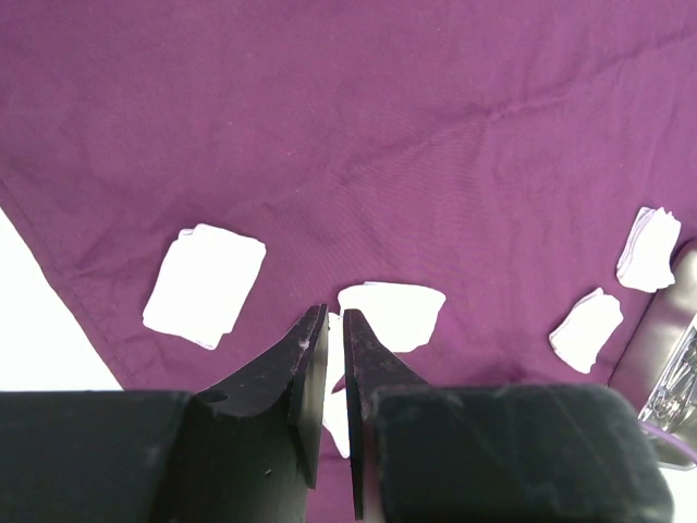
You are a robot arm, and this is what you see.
more distant: the spot at (528, 81) or the spot at (161, 464): the spot at (528, 81)
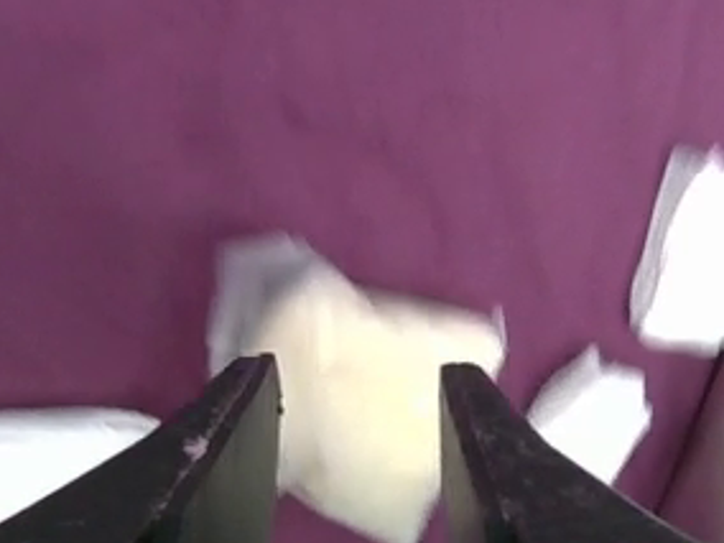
more distant: the spot at (184, 149) or the spot at (646, 406): the spot at (646, 406)
